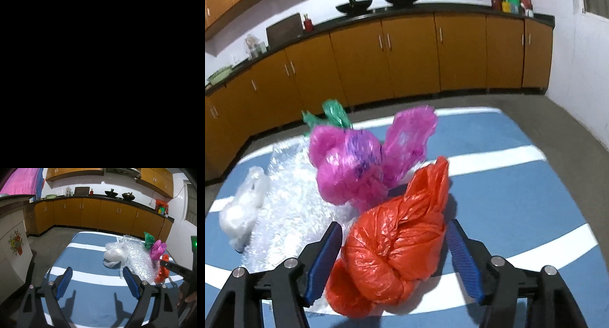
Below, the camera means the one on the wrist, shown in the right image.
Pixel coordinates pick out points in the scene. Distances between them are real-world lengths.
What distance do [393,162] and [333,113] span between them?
0.082m

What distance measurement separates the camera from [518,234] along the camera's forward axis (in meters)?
0.146

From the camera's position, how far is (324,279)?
0.073 meters

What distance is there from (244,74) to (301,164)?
173.7 cm

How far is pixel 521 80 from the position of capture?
145.2cm

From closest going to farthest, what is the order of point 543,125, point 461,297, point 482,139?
point 461,297, point 482,139, point 543,125

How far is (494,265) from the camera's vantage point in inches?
2.68

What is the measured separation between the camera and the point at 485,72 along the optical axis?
140.0cm

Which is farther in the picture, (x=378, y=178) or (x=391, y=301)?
(x=378, y=178)

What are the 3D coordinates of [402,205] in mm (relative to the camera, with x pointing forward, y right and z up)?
(128, -3, -28)

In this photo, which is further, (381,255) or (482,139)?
(482,139)

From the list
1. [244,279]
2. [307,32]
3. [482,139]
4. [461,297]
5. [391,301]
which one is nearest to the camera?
[244,279]

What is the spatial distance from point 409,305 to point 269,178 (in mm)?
196

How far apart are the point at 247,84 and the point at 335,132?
1818 millimetres

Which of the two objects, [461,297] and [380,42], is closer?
[461,297]

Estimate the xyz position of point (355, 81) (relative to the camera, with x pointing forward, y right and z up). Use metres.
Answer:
(1.371, -0.388, 0.643)

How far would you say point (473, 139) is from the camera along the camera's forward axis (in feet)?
0.850

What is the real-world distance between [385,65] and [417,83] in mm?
298

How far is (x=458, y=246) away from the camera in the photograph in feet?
0.302

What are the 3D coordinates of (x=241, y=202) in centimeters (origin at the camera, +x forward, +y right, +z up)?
(14.9, -17.6, -3.9)

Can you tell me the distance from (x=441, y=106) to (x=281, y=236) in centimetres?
147.7

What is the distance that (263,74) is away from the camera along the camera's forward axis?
114.7 cm

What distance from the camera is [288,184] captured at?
176 millimetres
